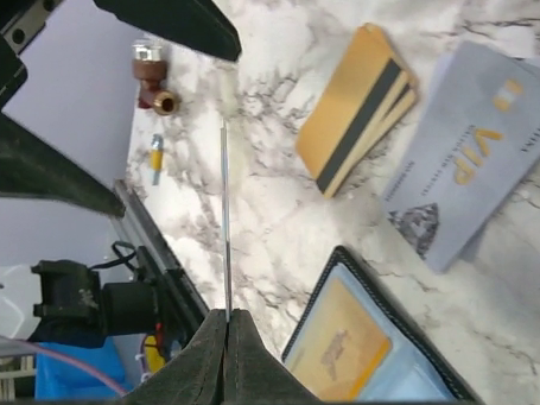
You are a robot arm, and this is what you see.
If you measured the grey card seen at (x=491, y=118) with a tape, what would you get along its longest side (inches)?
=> I'd guess 3.5 inches.
